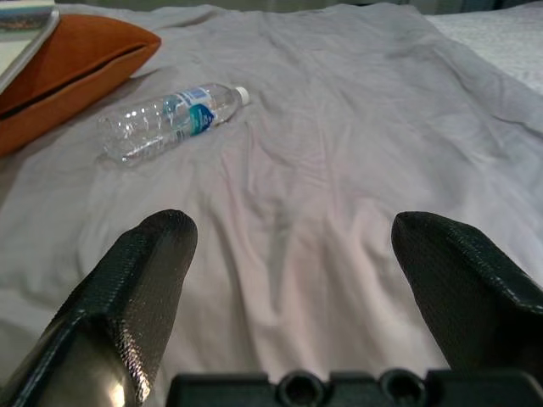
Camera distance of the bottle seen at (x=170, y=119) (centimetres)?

I'd say 41.2 centimetres.

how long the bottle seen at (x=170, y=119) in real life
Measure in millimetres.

Looks like 209 millimetres.

